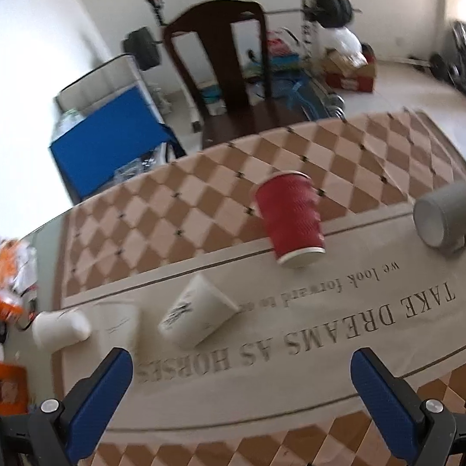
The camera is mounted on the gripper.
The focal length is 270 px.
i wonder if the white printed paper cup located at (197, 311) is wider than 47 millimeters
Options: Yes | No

Yes

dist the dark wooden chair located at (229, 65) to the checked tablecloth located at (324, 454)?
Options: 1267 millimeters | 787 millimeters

1267 millimeters

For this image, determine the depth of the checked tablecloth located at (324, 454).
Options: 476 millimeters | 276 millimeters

276 millimeters

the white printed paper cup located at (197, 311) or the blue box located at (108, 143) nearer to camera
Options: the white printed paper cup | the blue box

the white printed paper cup

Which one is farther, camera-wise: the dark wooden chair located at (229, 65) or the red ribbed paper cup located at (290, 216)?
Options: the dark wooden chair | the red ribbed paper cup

the dark wooden chair

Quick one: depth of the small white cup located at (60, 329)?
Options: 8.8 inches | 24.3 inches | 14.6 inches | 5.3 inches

14.6 inches

